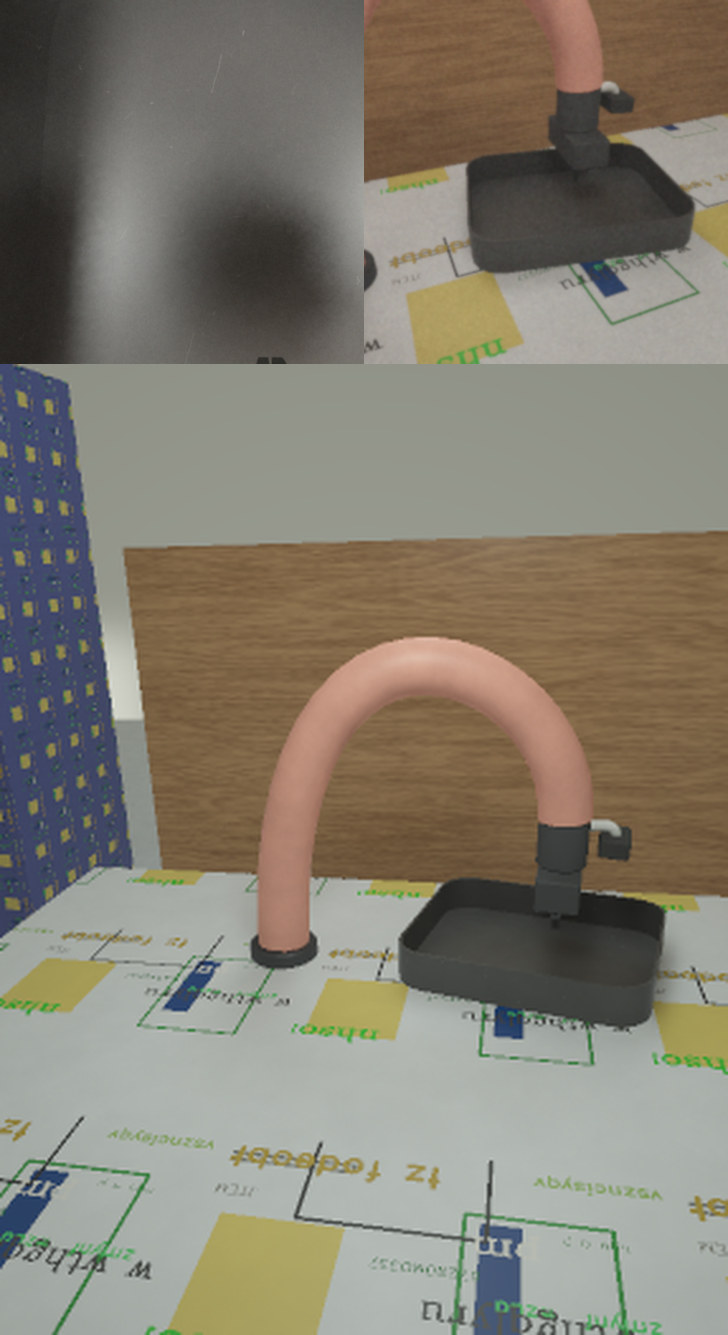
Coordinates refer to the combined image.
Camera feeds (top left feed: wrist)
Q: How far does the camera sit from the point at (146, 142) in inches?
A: 5.4 inches
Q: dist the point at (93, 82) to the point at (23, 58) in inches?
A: 0.9 inches
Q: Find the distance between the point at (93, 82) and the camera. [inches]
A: 5.5 inches
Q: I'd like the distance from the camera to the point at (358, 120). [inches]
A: 5.0 inches
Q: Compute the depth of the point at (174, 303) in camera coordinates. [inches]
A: 5.6 inches
